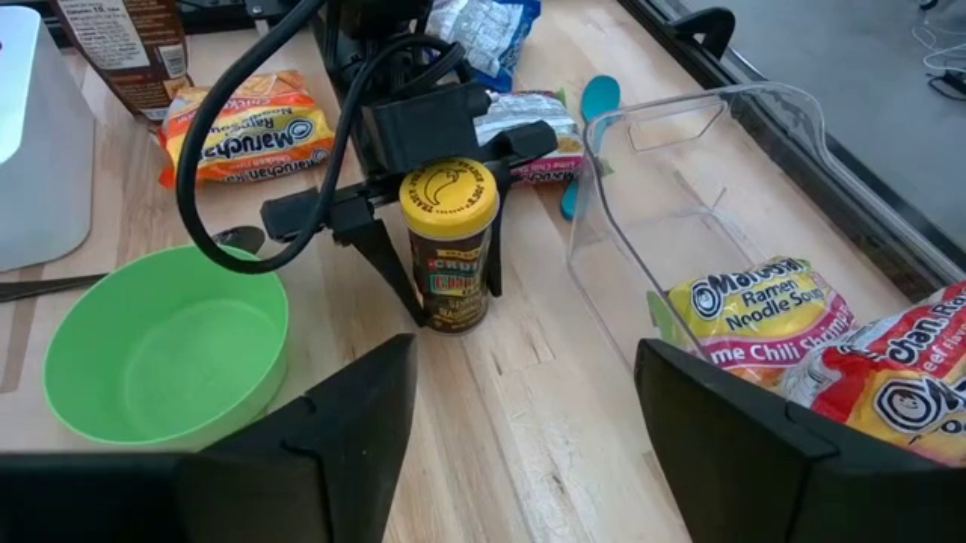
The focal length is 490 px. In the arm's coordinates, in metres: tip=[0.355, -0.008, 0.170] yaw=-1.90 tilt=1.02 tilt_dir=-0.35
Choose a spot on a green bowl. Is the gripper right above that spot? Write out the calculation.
Green bowl: at (166, 364)
Where the gripper would land: (487, 528)
Error right in the picture ≈ -0.196 m
Error up in the picture ≈ 0.084 m
Picture right, in the arm's axes = (cos(yaw), sin(yaw)) = (cos(-1.90), sin(-1.90)) = (-0.323, -0.946)
Picture up, in the arm's axes = (-sin(yaw), cos(yaw)) = (0.946, -0.323)
Move = error right × picture right + error up × picture up = -0.196 × (-0.323, -0.946) + 0.084 × (0.946, -0.323) = (0.143, 0.158) m
New position = tip + move = (0.355, -0.008) + (0.143, 0.158) = (0.498, 0.150) m
Length of the move = √(0.143² + 0.158²) = 0.213 m
Lined up (within 0.02 m)? 0.213 ≥ 0.02, so no
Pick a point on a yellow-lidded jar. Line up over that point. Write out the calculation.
Yellow-lidded jar: at (447, 190)
Where the gripper would land: (487, 528)
Error right in the picture ≈ -0.027 m
Error up in the picture ≈ 0.128 m
Picture right, in the arm's axes = (cos(yaw), sin(yaw)) = (cos(-1.90), sin(-1.90)) = (-0.323, -0.946)
Picture up, in the arm's axes = (-sin(yaw), cos(yaw)) = (0.946, -0.323)
Move = error right × picture right + error up × picture up = -0.027 × (-0.323, -0.946) + 0.128 × (0.946, -0.323) = (0.130, -0.016) m
New position = tip + move = (0.355, -0.008) + (0.130, -0.016) = (0.485, -0.024) m
Length of the move = √(0.130² + (-0.016)²) = 0.131 m
Lined up before moving (within 0.02 m)? 0.131 ≥ 0.02, so no
